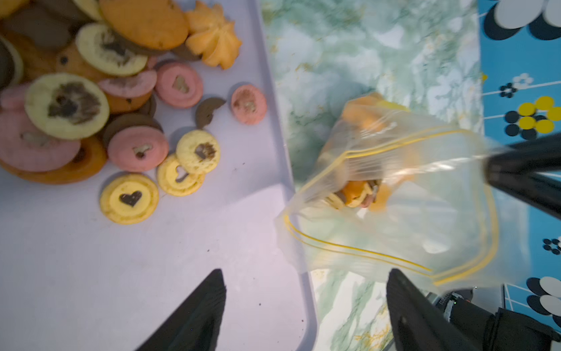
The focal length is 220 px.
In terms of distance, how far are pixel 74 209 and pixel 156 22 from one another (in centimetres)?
11.6

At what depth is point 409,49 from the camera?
1.010 ft

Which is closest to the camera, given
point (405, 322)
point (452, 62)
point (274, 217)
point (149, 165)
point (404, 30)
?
point (405, 322)

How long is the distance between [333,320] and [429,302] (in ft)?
0.76

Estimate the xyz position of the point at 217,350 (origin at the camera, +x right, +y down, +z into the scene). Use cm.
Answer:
(-5.0, 13.4, 20.4)

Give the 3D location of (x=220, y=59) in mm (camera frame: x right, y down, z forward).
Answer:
(-44, -82, 166)

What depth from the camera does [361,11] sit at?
25.3 cm

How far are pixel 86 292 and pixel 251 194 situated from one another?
0.12 metres

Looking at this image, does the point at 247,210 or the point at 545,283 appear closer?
the point at 247,210

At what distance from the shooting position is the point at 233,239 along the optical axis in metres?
0.20

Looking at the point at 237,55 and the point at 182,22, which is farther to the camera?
the point at 237,55

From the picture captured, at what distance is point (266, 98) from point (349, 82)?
4.61 inches

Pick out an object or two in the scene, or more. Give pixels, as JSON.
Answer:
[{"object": "ziploc bag", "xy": [404, 192]}]

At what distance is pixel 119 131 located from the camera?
140mm

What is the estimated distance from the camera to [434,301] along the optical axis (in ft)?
1.31

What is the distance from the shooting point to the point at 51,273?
148 mm

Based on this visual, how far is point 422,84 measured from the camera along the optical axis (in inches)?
13.07

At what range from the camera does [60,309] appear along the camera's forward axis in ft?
0.50
